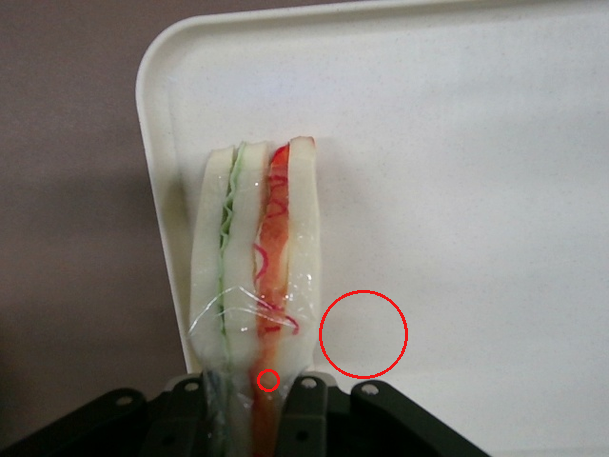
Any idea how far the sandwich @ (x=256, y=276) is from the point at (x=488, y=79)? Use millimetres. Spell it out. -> one hundred forty-two millimetres
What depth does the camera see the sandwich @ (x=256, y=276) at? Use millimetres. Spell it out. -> one hundred forty-one millimetres
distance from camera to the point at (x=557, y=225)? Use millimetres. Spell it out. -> one hundred ninety millimetres
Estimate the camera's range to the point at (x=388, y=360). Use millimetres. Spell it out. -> two hundred thirteen millimetres
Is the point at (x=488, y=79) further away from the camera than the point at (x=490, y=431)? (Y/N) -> N
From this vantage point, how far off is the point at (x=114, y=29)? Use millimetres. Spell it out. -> one hundred seventy-three millimetres
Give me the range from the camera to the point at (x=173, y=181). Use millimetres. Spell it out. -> one hundred eighty-seven millimetres
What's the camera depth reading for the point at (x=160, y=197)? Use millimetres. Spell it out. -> one hundred eighty-three millimetres
